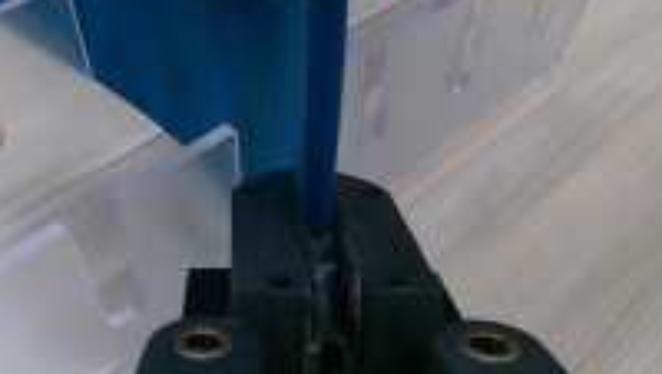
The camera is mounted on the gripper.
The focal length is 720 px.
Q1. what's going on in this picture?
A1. a black gripper is at the edge of something blue, with clear slotted plastic panels around it on a pale wood-look surface.

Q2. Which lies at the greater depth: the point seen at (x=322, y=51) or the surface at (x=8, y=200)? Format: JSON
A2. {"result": "surface at (x=8, y=200)"}

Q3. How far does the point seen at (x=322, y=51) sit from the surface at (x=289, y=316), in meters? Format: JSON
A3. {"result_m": 0.032}

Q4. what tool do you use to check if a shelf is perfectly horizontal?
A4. a spirit level

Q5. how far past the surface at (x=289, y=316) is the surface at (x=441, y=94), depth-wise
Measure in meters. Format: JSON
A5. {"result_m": 0.133}

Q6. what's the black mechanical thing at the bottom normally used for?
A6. grabbing and holding things

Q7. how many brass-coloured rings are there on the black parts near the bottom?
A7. two

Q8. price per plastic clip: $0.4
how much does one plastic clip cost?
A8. one plastic clip costs $0.4.

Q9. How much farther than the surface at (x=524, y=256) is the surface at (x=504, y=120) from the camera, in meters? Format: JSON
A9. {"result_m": 0.037}

